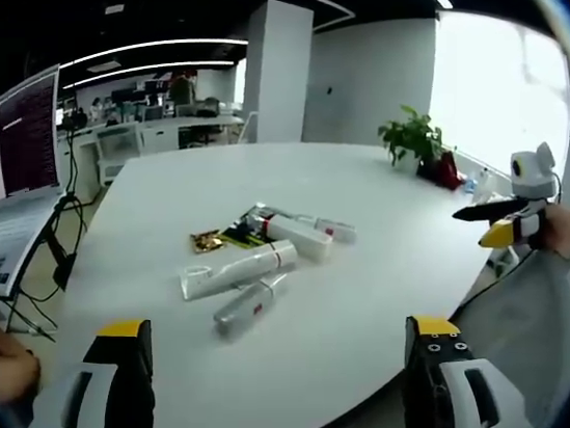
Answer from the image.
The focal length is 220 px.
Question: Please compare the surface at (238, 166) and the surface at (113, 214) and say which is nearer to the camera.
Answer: The surface at (113, 214)

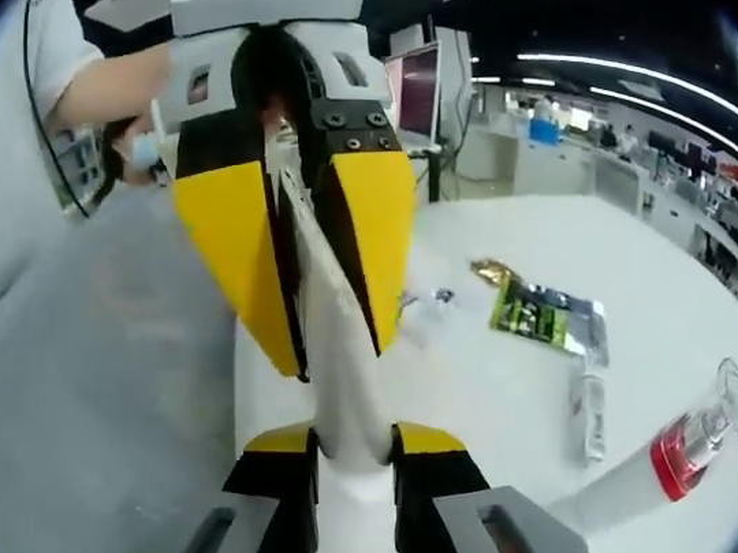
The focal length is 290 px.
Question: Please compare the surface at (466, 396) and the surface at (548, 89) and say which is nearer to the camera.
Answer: The surface at (466, 396)

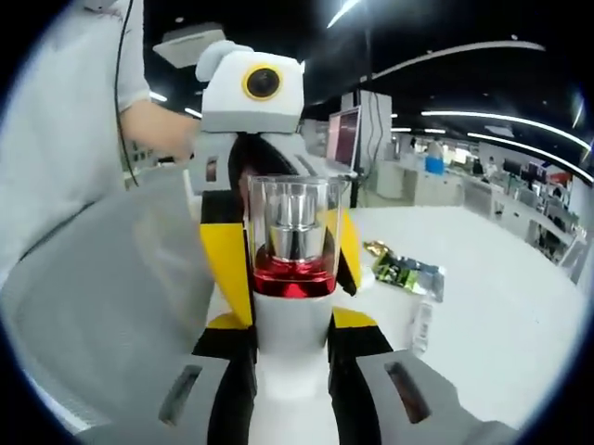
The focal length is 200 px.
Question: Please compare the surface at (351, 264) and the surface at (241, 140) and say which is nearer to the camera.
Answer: The surface at (351, 264)

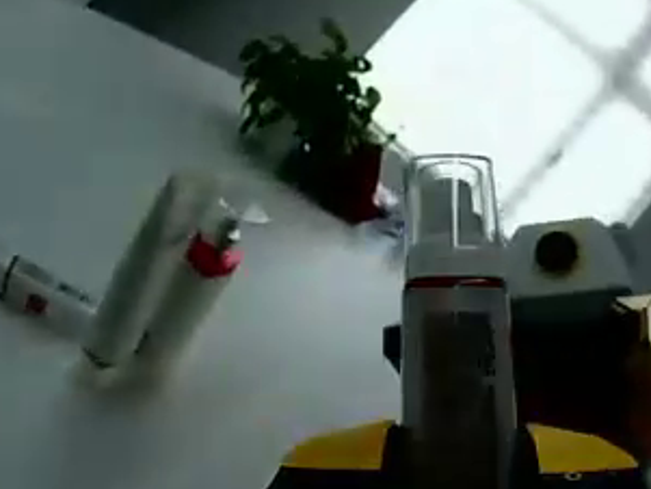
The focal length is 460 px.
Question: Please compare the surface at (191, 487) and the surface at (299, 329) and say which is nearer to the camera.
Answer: The surface at (191, 487)

